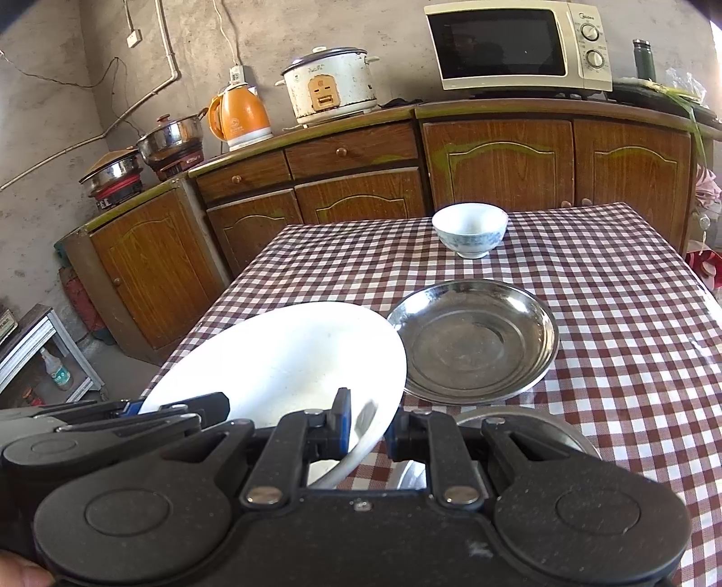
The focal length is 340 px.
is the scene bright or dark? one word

Bright

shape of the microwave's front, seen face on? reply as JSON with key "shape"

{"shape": "rectangular"}

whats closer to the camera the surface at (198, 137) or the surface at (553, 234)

The surface at (553, 234).

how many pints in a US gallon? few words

8 pints

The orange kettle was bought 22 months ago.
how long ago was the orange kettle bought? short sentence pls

The orange kettle was bought 22 months ago.

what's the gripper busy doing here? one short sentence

It's handling a white dish above a table with other dishes on it.

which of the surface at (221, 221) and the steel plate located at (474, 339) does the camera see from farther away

The surface at (221, 221).

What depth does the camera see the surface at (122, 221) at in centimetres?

Approx. 90.1 cm.

